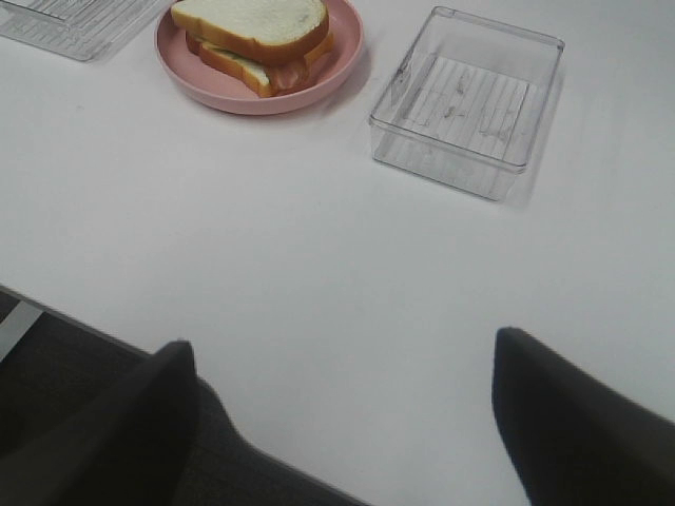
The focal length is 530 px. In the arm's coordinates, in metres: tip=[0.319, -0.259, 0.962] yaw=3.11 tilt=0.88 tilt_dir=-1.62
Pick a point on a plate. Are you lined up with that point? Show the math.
Plate: pixel (222, 92)
Spot straight below the gripper: (317, 473)
Offset right in the picture ≈ -0.096 m
Offset up in the picture ≈ 0.338 m
Picture right, in the arm's axes = (cos(yaw), sin(yaw)) = (cos(3.11), sin(3.11)) = (-1.000, 0.032)
Picture up, in the arm's axes = (-sin(yaw), cos(yaw)) = (-0.032, -1.000)
Move = offset right × picture right + offset up × picture up = -0.096 × (-1.000, 0.032) + 0.338 × (-0.032, -1.000) = (0.085, -0.341) m
Target = tip + move = (0.319, -0.259) + (0.085, -0.341) = (0.404, -0.600) m
Distance to move = √(0.085² + (-0.341)²) = 0.351 m
Lined up (within 0.02 m)? 0.351 ≥ 0.02, so no
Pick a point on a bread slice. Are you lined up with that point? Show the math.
Bread slice: pixel (270, 32)
Spot straight below the gripper: (317, 473)
Offset right in the picture ≈ -0.049 m
Offset up in the picture ≈ 0.367 m
Picture right, in the arm's axes = (cos(yaw), sin(yaw)) = (cos(3.11), sin(3.11)) = (-1.000, 0.032)
Picture up, in the arm's axes = (-sin(yaw), cos(yaw)) = (-0.032, -1.000)
Move = offset right × picture right + offset up × picture up = -0.049 × (-1.000, 0.032) + 0.367 × (-0.032, -1.000) = (0.037, -0.369) m
Target = tip + move = (0.319, -0.259) + (0.037, -0.369) = (0.356, -0.628) m
Distance to move = √(0.037² + (-0.369)²) = 0.371 m
Lined up (within 0.02 m)? 0.371 ≥ 0.02, so no
